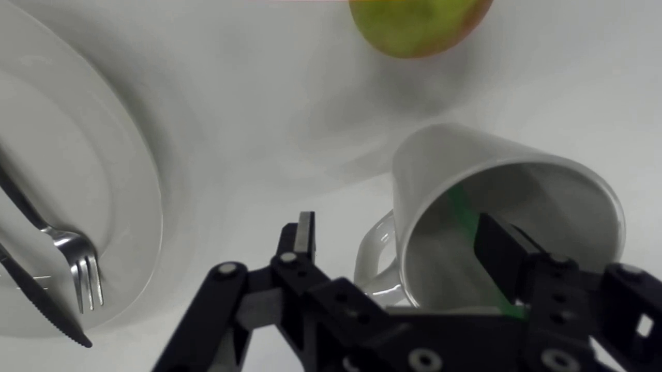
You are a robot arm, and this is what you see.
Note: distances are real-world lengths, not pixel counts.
how far is it the spot at pixel (344,340) to the spot at pixel (371,64)
Tell me briefly.
Somewhere around 184 millimetres.
how far is it the spot at pixel (394,92) to the spot at pixel (32,195)
Tell me briefly.
Somewhere around 261 millimetres.
how far is it the spot at pixel (30,62) to the spot at pixel (174,68)
Tell me briefly.
Somewhere around 80 millimetres.
From the viewpoint of this shot, is the spot at pixel (344,340) under 140 millimetres away? Write 1 for yes and 0 for no.
1
How far does the spot at pixel (174,68) lie from the point of view of this shot? Tell me briefly.
Estimated at 225 millimetres.
Which object has the greater depth, the spot at pixel (32,195) or the spot at pixel (186,292)? Tell me briefly.
The spot at pixel (186,292) is the more distant one.
i need the depth for the spot at pixel (394,92)
Tell me briefly.
That's 230 millimetres.
At what distance from the camera does the spot at pixel (30,62) appear? Tell me briefly.
The camera is 210 millimetres from the spot at pixel (30,62).
